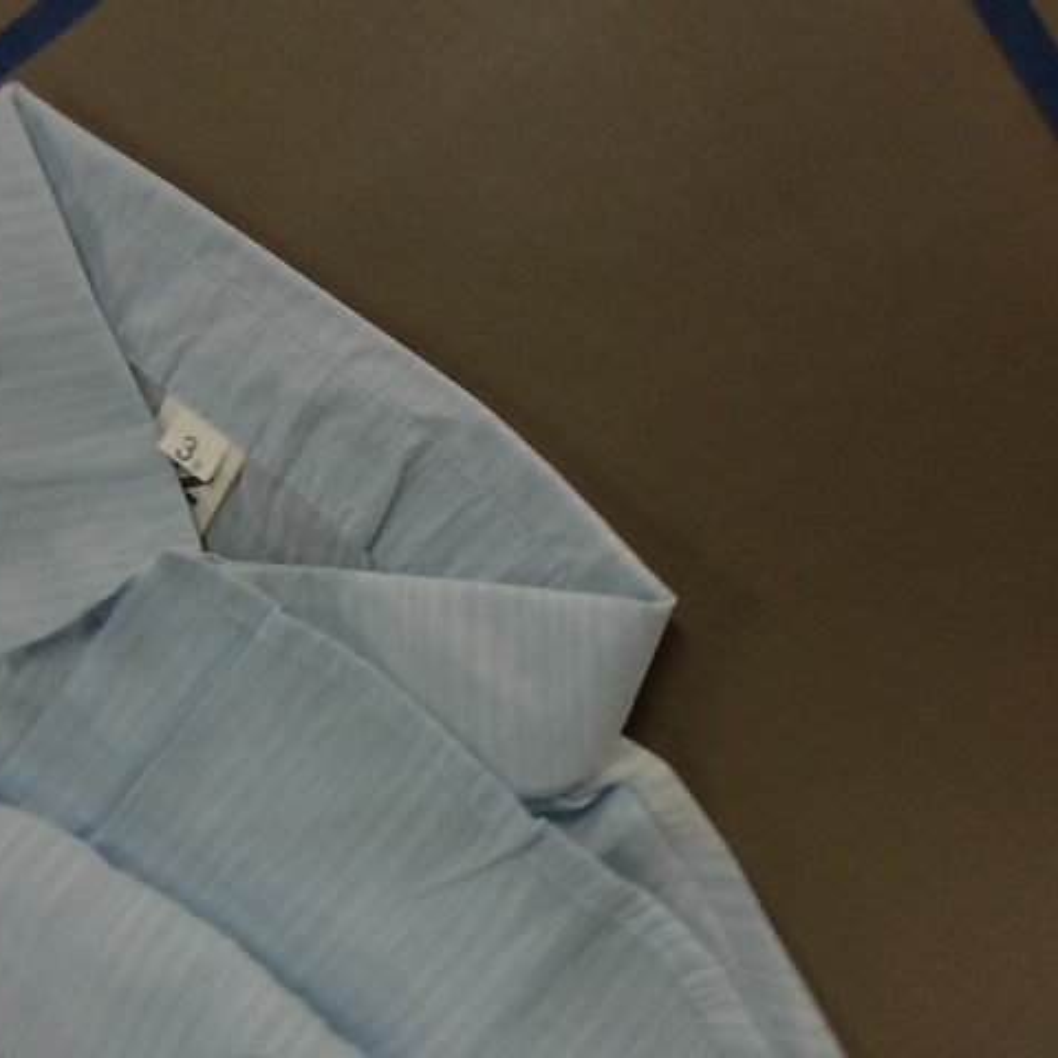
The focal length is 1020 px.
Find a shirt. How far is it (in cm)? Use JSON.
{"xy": [322, 728], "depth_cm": 23.1}
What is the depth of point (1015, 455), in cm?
21.3
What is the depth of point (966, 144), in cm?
21.3
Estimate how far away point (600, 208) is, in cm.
22.7
